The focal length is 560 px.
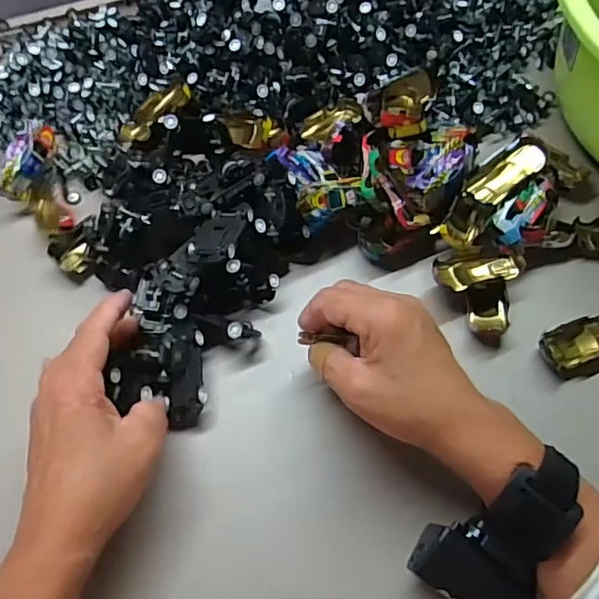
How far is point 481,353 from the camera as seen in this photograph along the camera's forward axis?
1.307ft

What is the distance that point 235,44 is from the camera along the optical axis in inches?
17.72

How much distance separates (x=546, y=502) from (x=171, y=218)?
0.928ft

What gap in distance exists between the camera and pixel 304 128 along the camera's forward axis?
1.494ft

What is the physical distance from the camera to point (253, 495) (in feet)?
1.15

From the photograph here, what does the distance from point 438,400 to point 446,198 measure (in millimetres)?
184

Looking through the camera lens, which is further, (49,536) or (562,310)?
(562,310)

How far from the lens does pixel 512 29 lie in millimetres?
541

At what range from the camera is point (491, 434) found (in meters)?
0.28

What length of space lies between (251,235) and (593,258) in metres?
0.26

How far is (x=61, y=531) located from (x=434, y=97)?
0.41 m

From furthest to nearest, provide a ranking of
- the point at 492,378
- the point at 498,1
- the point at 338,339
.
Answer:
the point at 498,1 > the point at 492,378 > the point at 338,339

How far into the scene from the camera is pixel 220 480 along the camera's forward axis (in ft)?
1.15

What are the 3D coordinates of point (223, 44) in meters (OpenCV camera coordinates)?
(-0.060, -0.202, 0.451)

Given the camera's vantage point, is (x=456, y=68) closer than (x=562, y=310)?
No

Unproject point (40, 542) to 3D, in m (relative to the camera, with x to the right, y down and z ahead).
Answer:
(-0.120, 0.113, 0.264)

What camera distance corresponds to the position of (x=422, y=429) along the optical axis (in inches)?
11.31

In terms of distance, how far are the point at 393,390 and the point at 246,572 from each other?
144 mm

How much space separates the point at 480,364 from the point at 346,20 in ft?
0.99

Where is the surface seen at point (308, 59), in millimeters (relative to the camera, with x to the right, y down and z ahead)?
(8, -198, 470)

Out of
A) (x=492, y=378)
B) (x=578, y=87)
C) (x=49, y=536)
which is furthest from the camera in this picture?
(x=578, y=87)

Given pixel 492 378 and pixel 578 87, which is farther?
pixel 578 87

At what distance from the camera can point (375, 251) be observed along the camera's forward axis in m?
0.41
